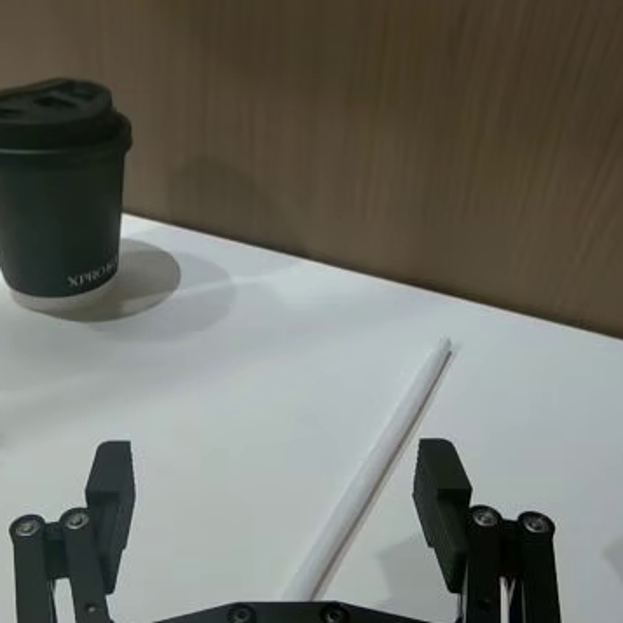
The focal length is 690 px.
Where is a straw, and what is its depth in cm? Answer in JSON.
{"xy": [383, 447], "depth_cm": 30.2}
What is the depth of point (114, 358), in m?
0.346
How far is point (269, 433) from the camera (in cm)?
30.7
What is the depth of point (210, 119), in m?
0.421
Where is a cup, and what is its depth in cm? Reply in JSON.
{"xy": [51, 201], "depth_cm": 33.2}
